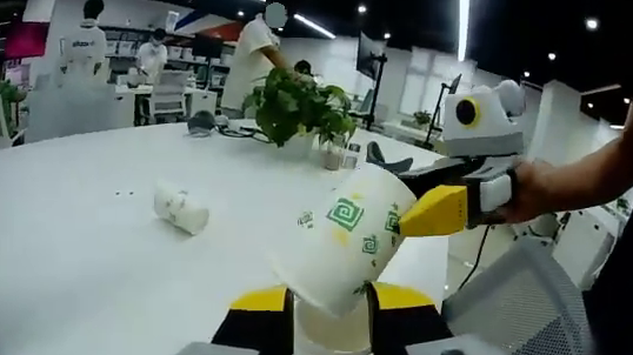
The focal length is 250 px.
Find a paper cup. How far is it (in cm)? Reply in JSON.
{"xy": [341, 242], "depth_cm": 11.5}
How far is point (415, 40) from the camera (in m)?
5.16
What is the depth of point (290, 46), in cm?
627.4
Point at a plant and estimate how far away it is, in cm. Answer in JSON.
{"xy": [292, 105], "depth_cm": 74.3}
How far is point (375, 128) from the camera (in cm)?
432.3
